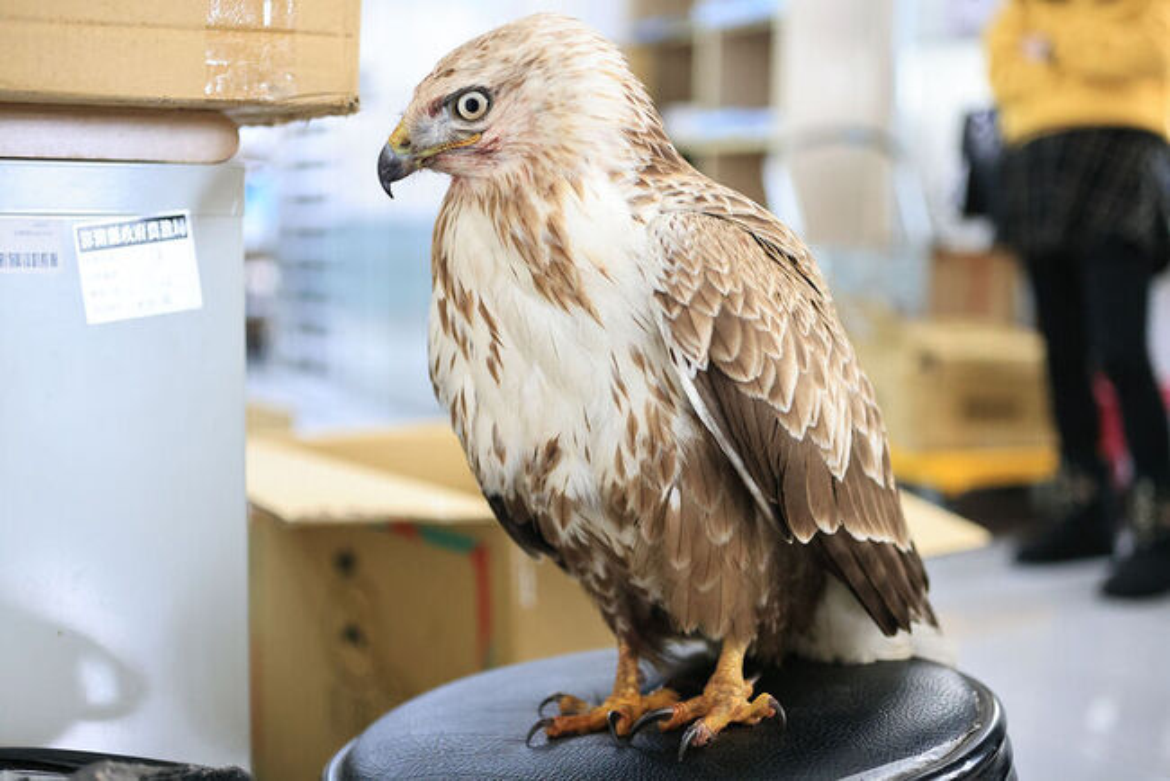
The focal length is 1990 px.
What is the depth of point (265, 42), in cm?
131.7
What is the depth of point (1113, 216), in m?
2.740
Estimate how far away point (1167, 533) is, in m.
2.859
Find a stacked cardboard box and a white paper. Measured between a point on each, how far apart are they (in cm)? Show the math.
Stacked cardboard box: pixel (958, 384), depth ≈ 350.8 cm
White paper: pixel (137, 267), depth ≈ 136.6 cm
Offset across the image ≈ 96.8 cm
Depth offset = 350.8 − 136.6 = 214.2 cm
Straight-line distance = √(offset across the image² + depth offset²) = √(96.8² + 214.2²) = 235.1 cm
